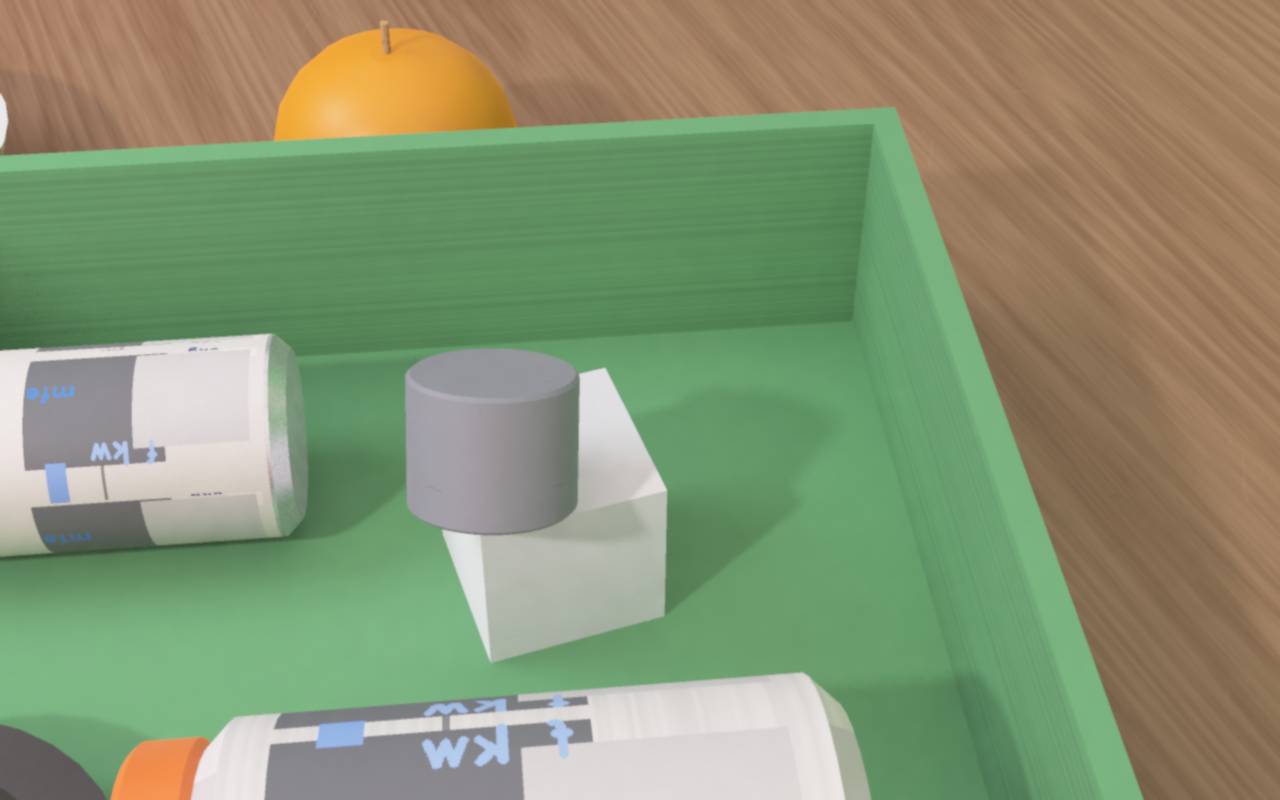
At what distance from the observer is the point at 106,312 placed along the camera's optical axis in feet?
1.71

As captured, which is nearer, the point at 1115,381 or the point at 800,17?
the point at 1115,381

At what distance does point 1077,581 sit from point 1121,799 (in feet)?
0.47

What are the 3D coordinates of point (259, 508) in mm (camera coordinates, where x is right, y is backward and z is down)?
(-96, -459, 27)

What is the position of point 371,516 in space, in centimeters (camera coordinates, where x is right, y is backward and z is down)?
(-7.3, -49.4, 3.2)

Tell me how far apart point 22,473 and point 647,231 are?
183mm

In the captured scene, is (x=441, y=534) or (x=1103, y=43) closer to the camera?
(x=441, y=534)

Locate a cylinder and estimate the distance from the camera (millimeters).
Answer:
(492, 440), 397 millimeters

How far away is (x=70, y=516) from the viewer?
454mm

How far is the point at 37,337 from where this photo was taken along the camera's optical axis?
526 mm

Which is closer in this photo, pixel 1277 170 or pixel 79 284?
pixel 79 284

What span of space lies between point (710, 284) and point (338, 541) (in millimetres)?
134

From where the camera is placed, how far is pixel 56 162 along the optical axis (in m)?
0.49

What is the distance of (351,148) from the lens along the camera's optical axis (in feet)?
1.62

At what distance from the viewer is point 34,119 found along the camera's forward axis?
0.64 meters

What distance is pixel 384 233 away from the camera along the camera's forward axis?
1.683 feet

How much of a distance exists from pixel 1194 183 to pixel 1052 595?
276 mm

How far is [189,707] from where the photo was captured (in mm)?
447
